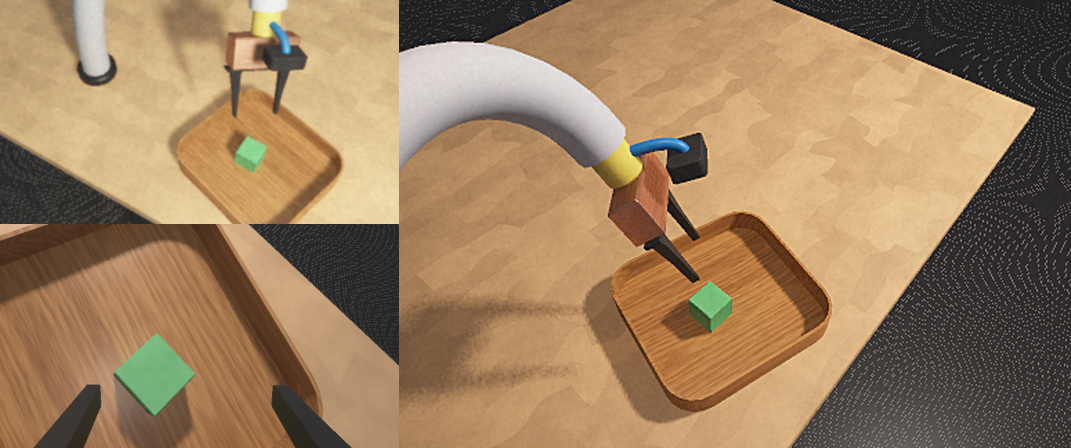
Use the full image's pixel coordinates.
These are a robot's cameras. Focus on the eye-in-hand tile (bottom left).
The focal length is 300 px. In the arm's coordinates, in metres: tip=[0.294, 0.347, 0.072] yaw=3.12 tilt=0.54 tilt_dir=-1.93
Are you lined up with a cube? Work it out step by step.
Cube: pixel (154, 375)
Spot straight below the gripper: (154, 393)
Error right in the image ≈ 0.000 m
Error up in the image ≈ 0.013 m
Image right, in the arm's axes = (cos(yaw), sin(yaw)) = (cos(3.12), sin(3.12)) = (-1.000, 0.022)
Image up, in the arm's axes = (-sin(yaw), cos(yaw)) = (-0.022, -1.000)
Move = error right * image right + error up * image up = 0.000 * (-1.000, 0.022) + 0.013 * (-0.022, -1.000) = (0.000, -0.013) m
Target = tip + move = (0.294, 0.347) + (0.000, -0.013) = (0.294, 0.334) m
Length of the move = sqrt(0.000^2 + (-0.013)^2) = 0.013 m
Lined up (within 0.02 m)? 0.013 < 0.02, so yes
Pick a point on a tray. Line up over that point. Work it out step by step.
Tray: pixel (86, 321)
Spot straight below the gripper: (154, 393)
Error right in the image ≈ -0.056 m
Error up in the image ≈ 0.063 m
Image right, in the arm's axes = (cos(yaw), sin(yaw)) = (cos(3.12), sin(3.12)) = (-1.000, 0.022)
Image up, in the arm's axes = (-sin(yaw), cos(yaw)) = (-0.022, -1.000)
Move = error right * image right + error up * image up = -0.056 * (-1.000, 0.022) + 0.063 * (-0.022, -1.000) = (0.055, -0.064) m
Target = tip + move = (0.294, 0.347) + (0.055, -0.064) = (0.349, 0.283) m
Length of the move = sqrt(0.055^2 + (-0.064)^2) = 0.084 m
Lined up before moving (within 0.02 m)? 0.084 >= 0.02, so no
